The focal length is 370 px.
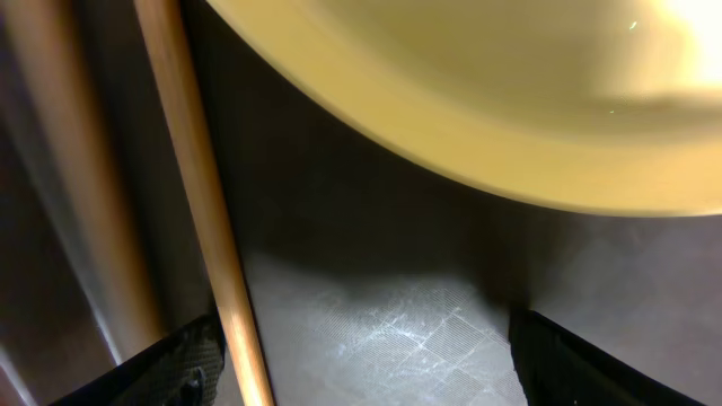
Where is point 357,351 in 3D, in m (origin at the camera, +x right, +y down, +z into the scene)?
(-0.002, 0.040, 0.099)

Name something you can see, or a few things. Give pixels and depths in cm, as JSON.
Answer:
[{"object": "yellow plate", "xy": [509, 102], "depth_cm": 7.6}, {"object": "chopstick", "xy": [193, 203], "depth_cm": 8.2}, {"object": "brown tray", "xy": [201, 181], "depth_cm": 8.0}]

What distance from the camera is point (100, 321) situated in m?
0.097

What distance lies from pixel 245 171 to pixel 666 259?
0.103 m

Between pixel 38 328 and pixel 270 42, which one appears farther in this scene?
pixel 38 328

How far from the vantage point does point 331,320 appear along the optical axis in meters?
0.096

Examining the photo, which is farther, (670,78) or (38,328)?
(38,328)

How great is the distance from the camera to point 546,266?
0.295ft

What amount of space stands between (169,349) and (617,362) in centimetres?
8.5

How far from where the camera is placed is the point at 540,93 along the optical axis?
0.247ft

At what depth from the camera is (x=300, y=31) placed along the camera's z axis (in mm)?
72

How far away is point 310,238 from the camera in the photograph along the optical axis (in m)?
0.088

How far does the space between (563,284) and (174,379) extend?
92 mm

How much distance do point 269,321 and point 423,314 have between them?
0.040 m

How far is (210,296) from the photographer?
0.094 metres

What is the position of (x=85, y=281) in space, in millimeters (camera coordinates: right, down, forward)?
(-72, 20, 93)

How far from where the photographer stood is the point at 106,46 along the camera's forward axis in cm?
7.5
